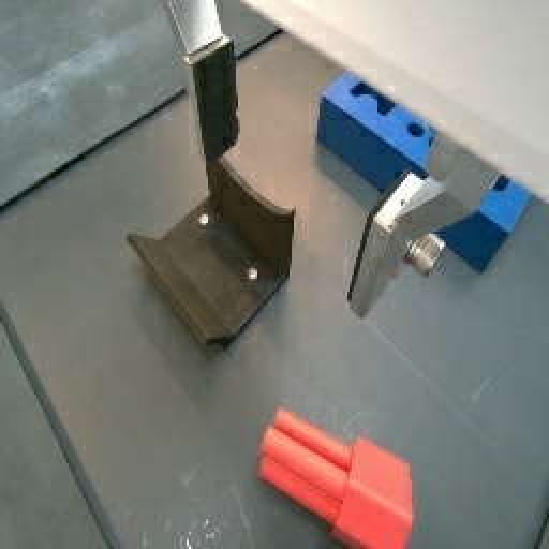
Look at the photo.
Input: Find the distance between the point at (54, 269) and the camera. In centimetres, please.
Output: approximately 34.4 cm
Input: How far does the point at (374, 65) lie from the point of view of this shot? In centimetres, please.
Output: approximately 7.3 cm
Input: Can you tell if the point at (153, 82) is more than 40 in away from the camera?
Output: no
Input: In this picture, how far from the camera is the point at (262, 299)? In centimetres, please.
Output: approximately 32.4 cm
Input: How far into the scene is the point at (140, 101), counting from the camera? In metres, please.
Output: approximately 0.444 m
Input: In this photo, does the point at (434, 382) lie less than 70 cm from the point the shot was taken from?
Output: yes
